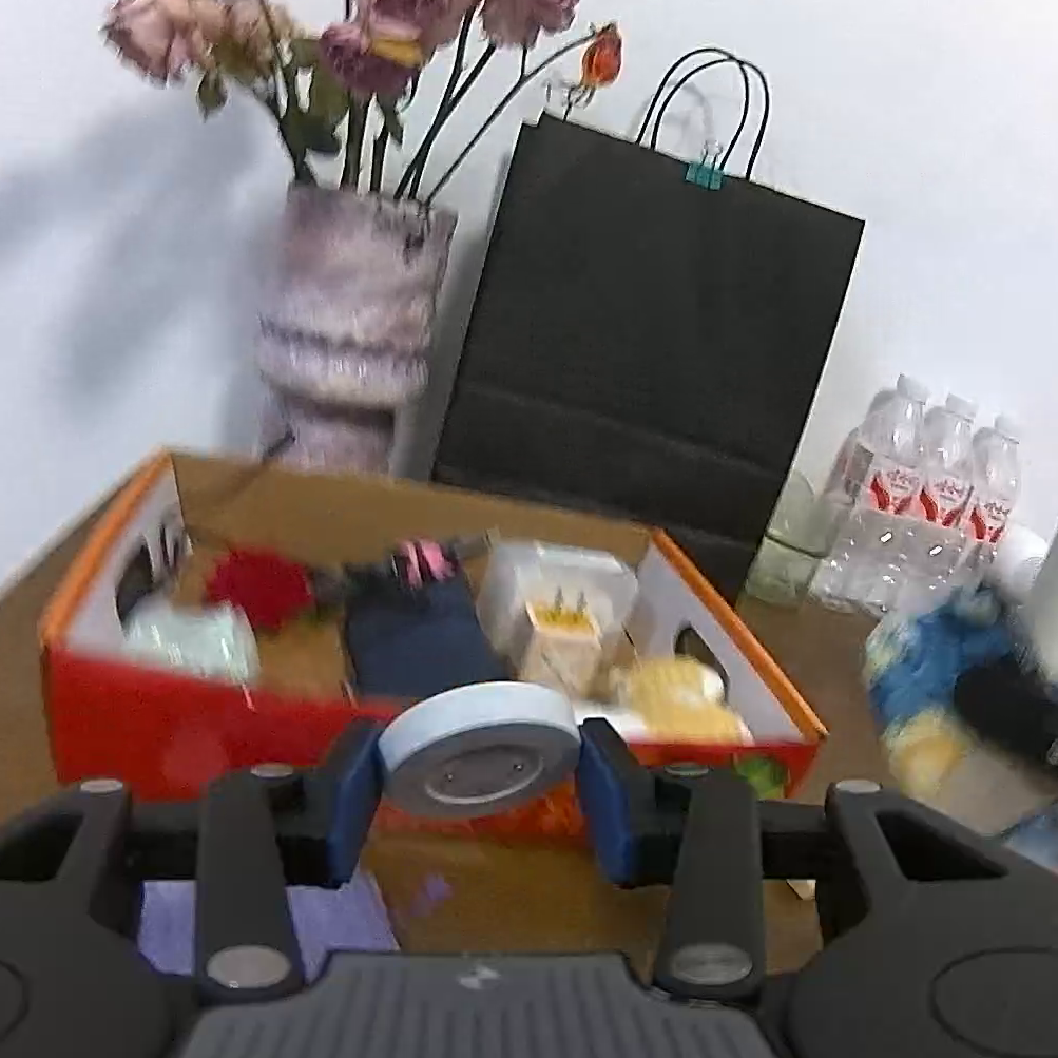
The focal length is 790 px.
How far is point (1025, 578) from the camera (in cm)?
64.3
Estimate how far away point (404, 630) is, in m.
0.381
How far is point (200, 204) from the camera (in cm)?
58.6
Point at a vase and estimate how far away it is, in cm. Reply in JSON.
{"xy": [350, 310], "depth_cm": 50.0}
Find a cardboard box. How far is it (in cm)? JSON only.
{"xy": [157, 729], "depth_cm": 25.6}
